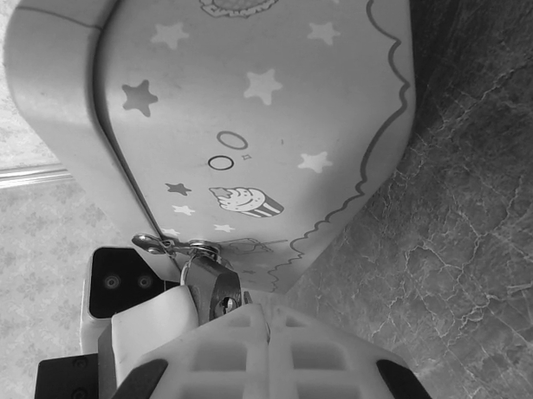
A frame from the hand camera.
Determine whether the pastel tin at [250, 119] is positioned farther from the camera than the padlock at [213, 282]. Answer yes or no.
no
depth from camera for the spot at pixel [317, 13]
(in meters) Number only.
0.061
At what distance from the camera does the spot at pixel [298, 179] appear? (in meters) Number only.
0.080
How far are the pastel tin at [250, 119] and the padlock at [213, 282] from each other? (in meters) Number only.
0.062
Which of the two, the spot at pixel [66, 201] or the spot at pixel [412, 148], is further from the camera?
spot at pixel [66, 201]
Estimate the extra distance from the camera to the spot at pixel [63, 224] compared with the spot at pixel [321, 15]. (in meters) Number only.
0.715
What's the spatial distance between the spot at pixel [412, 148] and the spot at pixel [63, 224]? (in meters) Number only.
0.825
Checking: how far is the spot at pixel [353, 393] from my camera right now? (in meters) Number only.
0.060
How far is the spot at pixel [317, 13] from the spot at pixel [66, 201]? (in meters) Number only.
0.882
